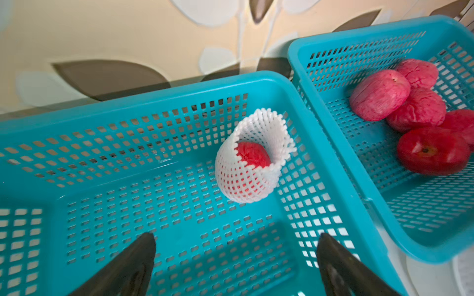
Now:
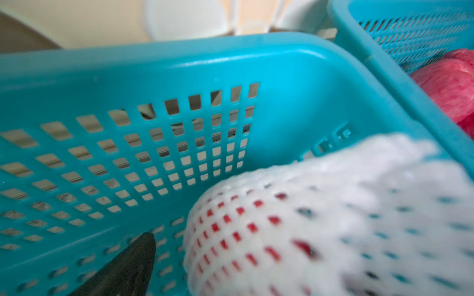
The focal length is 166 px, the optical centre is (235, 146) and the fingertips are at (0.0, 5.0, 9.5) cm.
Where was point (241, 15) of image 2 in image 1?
[242, 55]
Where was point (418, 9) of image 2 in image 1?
[354, 41]
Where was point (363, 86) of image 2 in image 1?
[289, 95]
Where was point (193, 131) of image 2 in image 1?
[219, 114]
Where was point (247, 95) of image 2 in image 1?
[243, 98]
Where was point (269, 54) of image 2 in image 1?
[250, 82]
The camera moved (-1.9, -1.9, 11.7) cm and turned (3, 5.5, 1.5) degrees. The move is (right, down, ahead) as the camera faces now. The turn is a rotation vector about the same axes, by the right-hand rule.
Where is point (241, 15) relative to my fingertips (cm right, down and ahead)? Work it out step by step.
Match in image 1: (242, 55)
Lens distortion: small
Without the rotation = (242, 55) rotated by (-3, -5.5, -1.5) degrees = (224, 66)
Shift in y = 66 - 15 = 51 px
Pixels from centre = 66 - 146 = -80 px
Depth = (focal length * move down - pixels from centre * move ahead) / shift = (166 * (-1.9) - (-80) * 11.7) / 51 = (-315.4 - (-936)) / 51 = 620.6 / 51 = 12.2 cm
Right of the camera ~ 0.4 cm
Down from the camera ~ -9.1 cm
From the fingertips = (right, down, depth) - fingertips = (0.4, -9.1, 12.2) - (0.0, 5.0, 9.5) = (0.4, -14.1, 2.7) cm
Is that point where the fingertips would close? no
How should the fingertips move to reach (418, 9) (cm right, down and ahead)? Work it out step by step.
Match in image 1: (354, 41)
Lens distortion: small
Without the rotation = (354, 41) rotated by (-3, -5.5, -1.5) degrees = (326, 56)
Shift in x = 326 - 418 = -92 px
Pixels from centre = 326 - 235 = 91 px
Depth = (focal length * move right - pixels from centre * move ahead) / shift = (166 * (-1.9) - 91 * 11.7) / (-92) = (-315.4 - 1064.7) / (-92) = -1380.1 / (-92) = 15.0 cm
Right of the camera ~ 16.6 cm
Down from the camera ~ -11.6 cm
From the fingertips = (right, down, depth) - fingertips = (16.6, -11.6, 15.0) - (0.0, 5.0, 9.5) = (16.6, -16.6, 5.5) cm
Is that point where the fingertips would close? no
